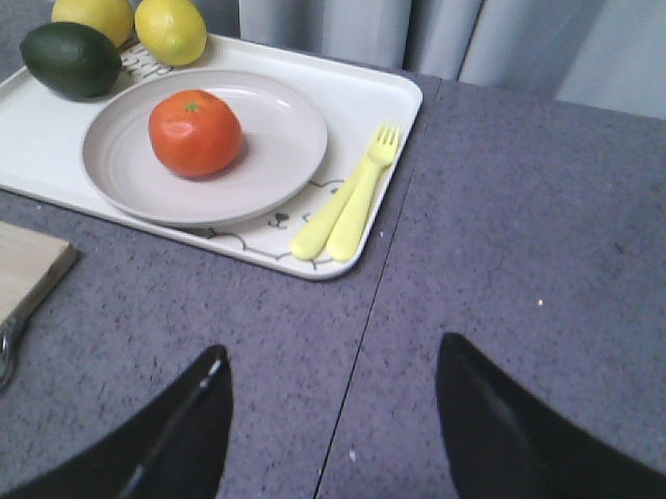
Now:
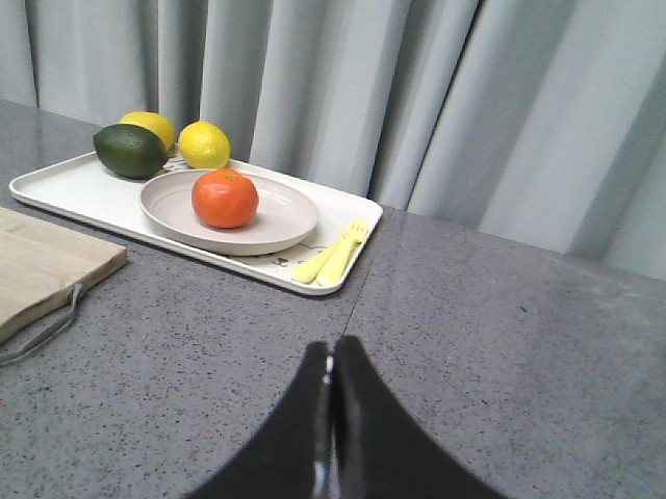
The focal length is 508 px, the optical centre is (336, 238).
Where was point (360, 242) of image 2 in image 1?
[389, 165]
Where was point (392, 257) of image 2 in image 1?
[433, 177]
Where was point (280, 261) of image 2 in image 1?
[278, 219]
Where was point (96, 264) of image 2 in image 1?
[30, 283]
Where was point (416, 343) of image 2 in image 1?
hidden
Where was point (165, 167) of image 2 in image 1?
[129, 65]
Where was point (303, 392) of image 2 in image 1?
on the gripper
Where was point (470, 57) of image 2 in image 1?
out of view
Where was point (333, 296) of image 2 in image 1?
[349, 274]
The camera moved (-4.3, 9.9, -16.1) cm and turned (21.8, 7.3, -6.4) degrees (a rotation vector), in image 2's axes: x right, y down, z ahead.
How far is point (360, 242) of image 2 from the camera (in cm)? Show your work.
Same point in image 1: (389, 165)
Lens distortion: small
Corrected for the turn = (389, 165) rotated by (-21.8, -7.3, 6.4) degrees = (321, 364)
Disparity in y = 364 - 242 = 122 px
Pixels from centre = 364 - 238 = 126 px
Depth = (focal length × move down - pixels from centre × move ahead) / disparity = (508 × 9.9 - 126 × (-16.1)) / 122 = (5029.2 - (-2028.6)) / 122 = 7057.8 / 122 = 57.9 cm
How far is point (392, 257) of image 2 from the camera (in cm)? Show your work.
Same point in image 1: (433, 177)
Lens distortion: small
Corrected for the turn = (433, 177) rotated by (-21.8, -7.3, 6.4) degrees = (364, 381)
Disparity in y = 381 - 257 = 124 px
Pixels from centre = 381 - 238 = 143 px
Depth = (focal length × move down - pixels from centre × move ahead) / disparity = (508 × 9.9 - 143 × (-16.1)) / 124 = (5029.2 - (-2302.3)) / 124 = 7331.5 / 124 = 59.1 cm
